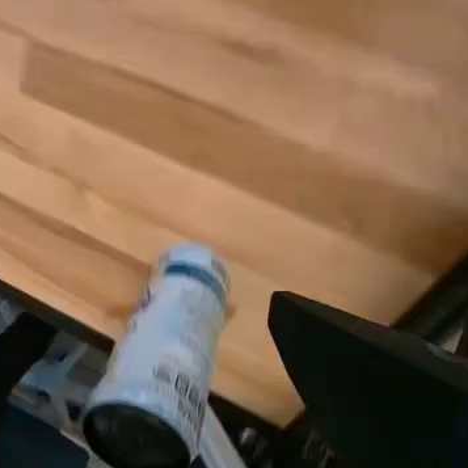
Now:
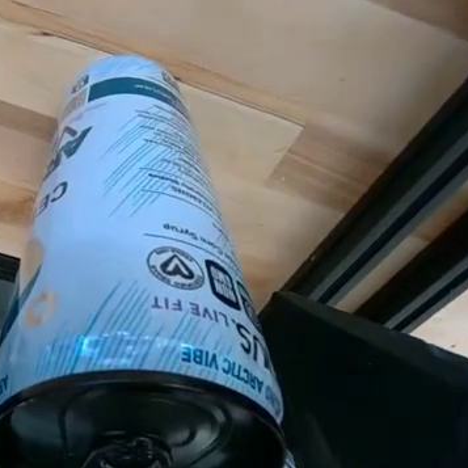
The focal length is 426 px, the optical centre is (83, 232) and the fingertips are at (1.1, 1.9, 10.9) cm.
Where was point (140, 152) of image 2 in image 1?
[176, 313]
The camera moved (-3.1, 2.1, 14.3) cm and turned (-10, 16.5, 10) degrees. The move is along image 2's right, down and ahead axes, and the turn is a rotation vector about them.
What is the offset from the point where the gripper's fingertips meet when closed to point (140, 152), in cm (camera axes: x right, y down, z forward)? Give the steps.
Same point in image 1: (176, 313)
Lens distortion: small
Corrected for the turn = (176, 313) rotated by (10, -16.5, -10) degrees = (57, 230)
Disparity in x = 57 - 140 = -83 px
Pixels from centre = 57 - 83 = -26 px
Depth = (focal length · move right - pixels from centre · move ahead) / disparity = (426 · (-3.1) - (-26) · 14.3) / (-83) = (-1320.6 - (-371.8)) / (-83) = -948.8 / (-83) = 11.4 cm
Right of the camera = (x - centre x) · depth / focal length = (140 - 83) · 11.4 / 426 = 1.5 cm
Down from the camera = (y - centre y) · depth / focal length = (152 - 232) · 11.4 / 426 = -2.1 cm
From the fingertips = (right, down, depth) - fingertips = (1.5, -2.1, 11.4) - (1.1, 1.9, 10.9) = (0.4, -4.0, 0.5) cm
Is that point where the fingertips would close? no
